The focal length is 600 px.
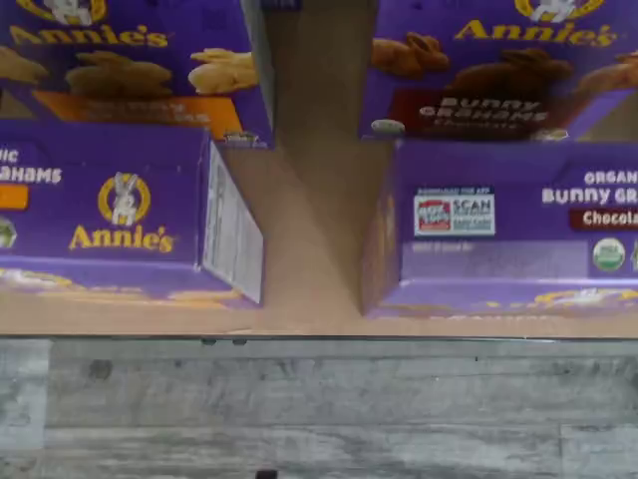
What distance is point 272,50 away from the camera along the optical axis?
408 millimetres

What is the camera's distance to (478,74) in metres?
0.303

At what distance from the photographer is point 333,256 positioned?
0.386m

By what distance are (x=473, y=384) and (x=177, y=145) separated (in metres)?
0.321

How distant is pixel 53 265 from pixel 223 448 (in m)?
0.278

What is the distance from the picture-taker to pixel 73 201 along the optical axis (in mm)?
187

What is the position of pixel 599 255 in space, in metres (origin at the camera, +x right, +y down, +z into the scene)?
(0.083, 0.002, 0.184)

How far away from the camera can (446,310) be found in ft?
0.942

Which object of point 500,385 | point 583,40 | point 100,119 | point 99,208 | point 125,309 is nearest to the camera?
point 99,208

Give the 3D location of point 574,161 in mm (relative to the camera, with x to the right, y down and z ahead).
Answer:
(77, -28, 189)

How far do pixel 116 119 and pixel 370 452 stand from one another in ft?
0.919

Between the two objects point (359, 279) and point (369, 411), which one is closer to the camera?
point (359, 279)

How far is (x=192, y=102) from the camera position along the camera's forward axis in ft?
1.056

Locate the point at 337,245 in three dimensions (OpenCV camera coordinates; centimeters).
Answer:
(0.6, -0.3, 38.7)

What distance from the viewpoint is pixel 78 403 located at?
436 millimetres

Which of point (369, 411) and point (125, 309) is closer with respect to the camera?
point (125, 309)

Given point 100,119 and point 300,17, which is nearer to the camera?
point 100,119

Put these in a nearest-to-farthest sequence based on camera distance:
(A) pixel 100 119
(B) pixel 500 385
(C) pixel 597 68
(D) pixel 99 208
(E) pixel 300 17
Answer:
(D) pixel 99 208
(C) pixel 597 68
(A) pixel 100 119
(E) pixel 300 17
(B) pixel 500 385

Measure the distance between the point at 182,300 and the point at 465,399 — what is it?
23.7cm

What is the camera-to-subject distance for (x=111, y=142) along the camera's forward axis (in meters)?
0.190

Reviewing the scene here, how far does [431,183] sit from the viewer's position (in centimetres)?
18.8

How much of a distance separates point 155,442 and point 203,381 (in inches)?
2.10
